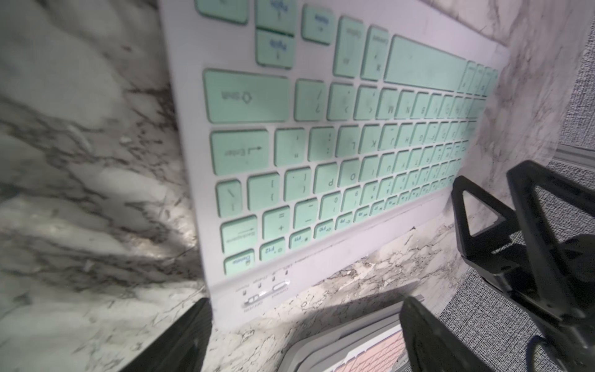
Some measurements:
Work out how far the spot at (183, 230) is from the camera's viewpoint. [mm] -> 88 mm.
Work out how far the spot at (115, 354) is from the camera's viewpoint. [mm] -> 94 mm.
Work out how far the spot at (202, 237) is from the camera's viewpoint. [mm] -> 87 mm.
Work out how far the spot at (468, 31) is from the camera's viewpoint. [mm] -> 133 mm.
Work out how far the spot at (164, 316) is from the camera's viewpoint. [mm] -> 100 mm.
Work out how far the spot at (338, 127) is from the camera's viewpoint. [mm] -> 102 mm.
